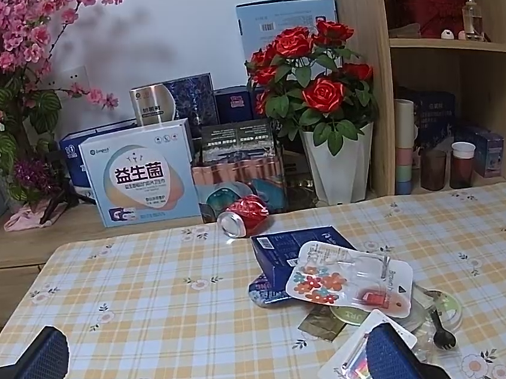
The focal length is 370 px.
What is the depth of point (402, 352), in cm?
9.1
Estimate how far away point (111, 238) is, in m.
0.821
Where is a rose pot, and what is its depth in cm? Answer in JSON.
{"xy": [341, 176], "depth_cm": 78.1}
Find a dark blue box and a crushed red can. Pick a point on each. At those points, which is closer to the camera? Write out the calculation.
Dark blue box: pixel (277, 251), depth ≈ 56.0 cm
Crushed red can: pixel (247, 214), depth ≈ 73.6 cm
Compare the depths: 56.0 < 73.6
Answer: dark blue box
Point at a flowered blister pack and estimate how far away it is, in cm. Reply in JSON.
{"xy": [337, 276], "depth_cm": 46.7}
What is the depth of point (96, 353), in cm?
49.8
